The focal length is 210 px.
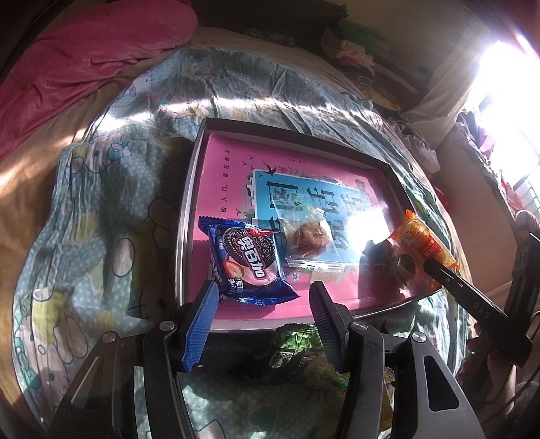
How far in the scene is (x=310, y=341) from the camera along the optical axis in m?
0.116

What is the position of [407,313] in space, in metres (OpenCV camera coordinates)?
(0.166, 0.095, 0.189)

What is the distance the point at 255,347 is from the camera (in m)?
0.129

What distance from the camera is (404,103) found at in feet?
3.897

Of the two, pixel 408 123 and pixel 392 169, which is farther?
pixel 408 123

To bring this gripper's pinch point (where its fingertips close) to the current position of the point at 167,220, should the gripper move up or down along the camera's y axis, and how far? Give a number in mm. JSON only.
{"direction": "up", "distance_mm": 44}

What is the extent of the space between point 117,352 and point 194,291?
93mm

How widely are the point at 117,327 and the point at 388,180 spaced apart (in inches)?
15.21

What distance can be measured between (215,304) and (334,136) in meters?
0.365

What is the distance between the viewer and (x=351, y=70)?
1062mm

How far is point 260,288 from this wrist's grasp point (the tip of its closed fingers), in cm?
1.1

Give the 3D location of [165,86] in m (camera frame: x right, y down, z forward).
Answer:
(-0.190, -0.275, 0.291)

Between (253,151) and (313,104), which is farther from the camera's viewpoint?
(313,104)

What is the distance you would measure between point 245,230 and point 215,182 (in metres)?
0.072

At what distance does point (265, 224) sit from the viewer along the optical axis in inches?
7.76

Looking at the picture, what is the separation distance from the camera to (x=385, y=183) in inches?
11.70

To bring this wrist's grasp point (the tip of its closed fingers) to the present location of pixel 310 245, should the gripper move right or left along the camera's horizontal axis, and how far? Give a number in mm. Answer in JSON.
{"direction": "right", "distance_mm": 37}

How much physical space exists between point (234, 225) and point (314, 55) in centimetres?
161.8

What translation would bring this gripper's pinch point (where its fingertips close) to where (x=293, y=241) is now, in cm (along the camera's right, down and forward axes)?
(2.3, -2.7, 4.1)

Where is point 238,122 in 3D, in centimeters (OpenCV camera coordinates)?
(-3.4, -13.2, 22.6)

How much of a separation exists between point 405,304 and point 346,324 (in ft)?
0.466

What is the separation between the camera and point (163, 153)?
0.193m

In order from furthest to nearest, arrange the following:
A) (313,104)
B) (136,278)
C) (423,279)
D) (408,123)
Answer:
1. (408,123)
2. (313,104)
3. (423,279)
4. (136,278)

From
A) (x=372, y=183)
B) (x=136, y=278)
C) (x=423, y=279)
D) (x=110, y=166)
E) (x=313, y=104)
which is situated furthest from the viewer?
(x=313, y=104)

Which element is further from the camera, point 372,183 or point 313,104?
point 313,104

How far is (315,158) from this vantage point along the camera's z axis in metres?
0.277

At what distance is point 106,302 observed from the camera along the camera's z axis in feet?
0.369
